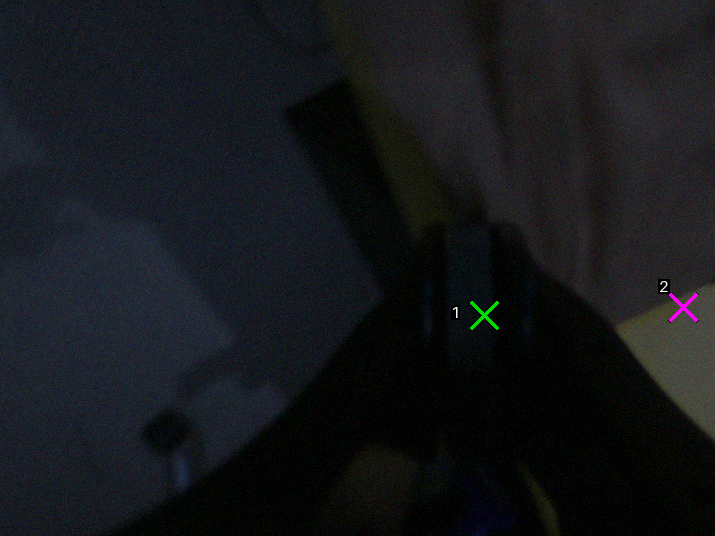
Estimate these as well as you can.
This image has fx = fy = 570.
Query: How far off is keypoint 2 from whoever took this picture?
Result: Around 0.229m
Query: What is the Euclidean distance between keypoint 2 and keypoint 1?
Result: Around 0.183m
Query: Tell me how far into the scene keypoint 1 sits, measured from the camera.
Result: Around 0.093m
